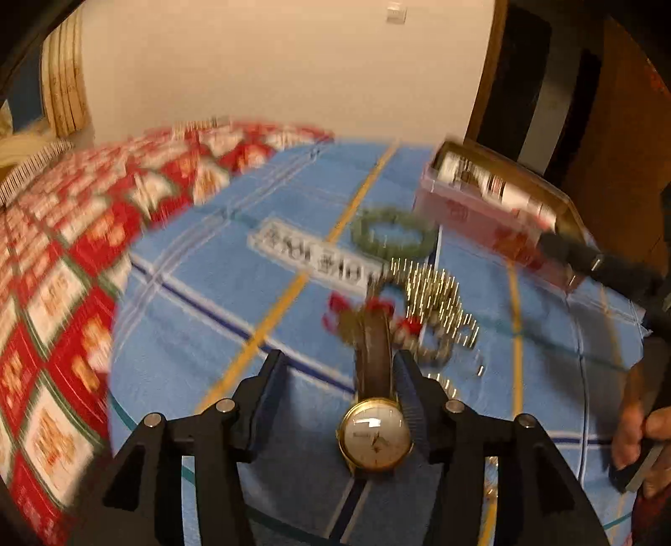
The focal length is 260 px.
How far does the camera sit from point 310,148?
0.277 m

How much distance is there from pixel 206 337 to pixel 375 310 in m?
0.090

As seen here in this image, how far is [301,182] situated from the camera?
22.9cm

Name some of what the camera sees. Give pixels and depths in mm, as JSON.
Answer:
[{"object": "watch", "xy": [374, 435], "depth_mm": 87}]

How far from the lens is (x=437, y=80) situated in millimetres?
825

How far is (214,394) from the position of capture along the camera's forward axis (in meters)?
0.104

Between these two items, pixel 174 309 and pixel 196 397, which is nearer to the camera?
pixel 196 397

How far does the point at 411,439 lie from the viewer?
0.086 meters

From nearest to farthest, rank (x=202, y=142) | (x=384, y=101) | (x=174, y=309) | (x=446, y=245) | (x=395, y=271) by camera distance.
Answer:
1. (x=174, y=309)
2. (x=395, y=271)
3. (x=446, y=245)
4. (x=202, y=142)
5. (x=384, y=101)

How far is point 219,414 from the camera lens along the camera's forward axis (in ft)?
0.228

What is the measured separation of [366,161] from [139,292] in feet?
0.856

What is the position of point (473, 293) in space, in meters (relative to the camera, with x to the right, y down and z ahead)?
(0.098, 0.003, 0.170)

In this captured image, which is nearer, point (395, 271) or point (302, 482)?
point (302, 482)

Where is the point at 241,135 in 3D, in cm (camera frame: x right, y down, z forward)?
(-15.5, -24.7, 34.1)

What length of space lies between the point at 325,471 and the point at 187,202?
0.857ft

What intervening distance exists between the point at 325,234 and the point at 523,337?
0.166 m

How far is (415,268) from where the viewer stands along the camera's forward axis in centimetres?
17.1

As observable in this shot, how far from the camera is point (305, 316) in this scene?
14.3 centimetres
